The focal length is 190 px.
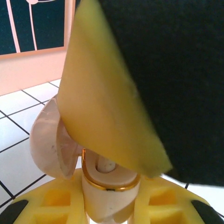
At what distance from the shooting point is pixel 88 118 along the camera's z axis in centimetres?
4.3

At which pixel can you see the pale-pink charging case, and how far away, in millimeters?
(104,183), 58 millimeters

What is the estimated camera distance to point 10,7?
42.8 centimetres

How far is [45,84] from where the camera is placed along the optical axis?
1.964 ft

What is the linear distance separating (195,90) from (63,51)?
2.130ft

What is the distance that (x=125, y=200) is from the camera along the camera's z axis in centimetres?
6.1

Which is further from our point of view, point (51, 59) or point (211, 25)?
point (51, 59)

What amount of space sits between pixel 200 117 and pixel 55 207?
5.3cm

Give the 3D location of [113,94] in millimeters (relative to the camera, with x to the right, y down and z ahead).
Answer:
(0, -3, 33)

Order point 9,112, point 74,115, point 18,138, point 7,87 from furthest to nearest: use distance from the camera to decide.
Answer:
point 7,87, point 9,112, point 18,138, point 74,115

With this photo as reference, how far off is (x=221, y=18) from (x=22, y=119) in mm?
461

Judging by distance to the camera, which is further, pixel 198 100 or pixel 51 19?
pixel 51 19

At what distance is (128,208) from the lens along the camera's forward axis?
0.209ft

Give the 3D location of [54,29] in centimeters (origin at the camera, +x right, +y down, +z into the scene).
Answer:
(-17.5, -25.2, 55.5)

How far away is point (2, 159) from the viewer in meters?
0.321

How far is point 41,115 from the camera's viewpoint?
0.202ft

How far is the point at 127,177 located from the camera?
6.0 centimetres
